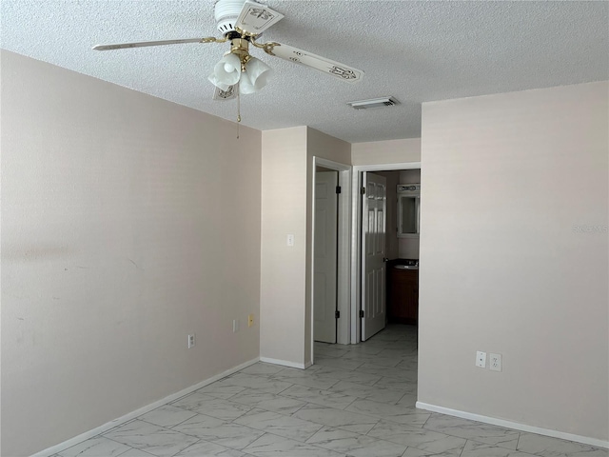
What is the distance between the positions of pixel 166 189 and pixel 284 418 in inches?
76.5

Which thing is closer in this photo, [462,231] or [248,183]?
[462,231]

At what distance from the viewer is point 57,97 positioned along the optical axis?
2801 millimetres

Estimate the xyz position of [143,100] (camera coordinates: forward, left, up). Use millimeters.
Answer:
(3379, 1191, 945)

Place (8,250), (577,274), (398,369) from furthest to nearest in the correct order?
1. (398,369)
2. (577,274)
3. (8,250)

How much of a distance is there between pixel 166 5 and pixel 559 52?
2041 mm

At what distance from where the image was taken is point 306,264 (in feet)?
14.6

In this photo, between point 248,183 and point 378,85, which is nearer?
point 378,85

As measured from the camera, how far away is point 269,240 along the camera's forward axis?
468cm

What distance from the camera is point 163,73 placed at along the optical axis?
9.59ft

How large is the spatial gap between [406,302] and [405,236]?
3.44ft

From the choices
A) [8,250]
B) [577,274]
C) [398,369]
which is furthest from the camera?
[398,369]

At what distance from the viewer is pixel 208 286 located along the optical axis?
4.02 metres

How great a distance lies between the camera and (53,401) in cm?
278

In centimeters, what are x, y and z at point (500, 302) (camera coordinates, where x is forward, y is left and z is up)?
(326, -139, -52)

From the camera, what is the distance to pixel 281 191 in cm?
461

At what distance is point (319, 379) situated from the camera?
4.20m

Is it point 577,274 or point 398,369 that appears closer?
point 577,274

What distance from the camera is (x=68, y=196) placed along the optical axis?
287 centimetres

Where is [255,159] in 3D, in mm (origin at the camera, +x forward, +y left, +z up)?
(4633, 496, 698)

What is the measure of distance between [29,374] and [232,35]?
2.22 meters

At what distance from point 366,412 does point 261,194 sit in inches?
92.0

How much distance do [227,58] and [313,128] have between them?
2690 millimetres
